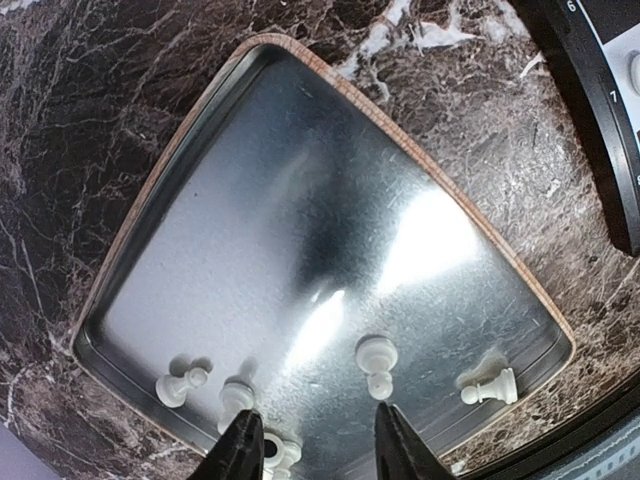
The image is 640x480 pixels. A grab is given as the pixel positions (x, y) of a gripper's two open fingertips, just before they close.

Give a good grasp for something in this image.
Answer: [[174, 349], [201, 408]]

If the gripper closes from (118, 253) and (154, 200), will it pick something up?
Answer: No

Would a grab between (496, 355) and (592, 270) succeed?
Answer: No

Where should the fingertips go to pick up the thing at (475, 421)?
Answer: [[110, 205], [161, 251]]

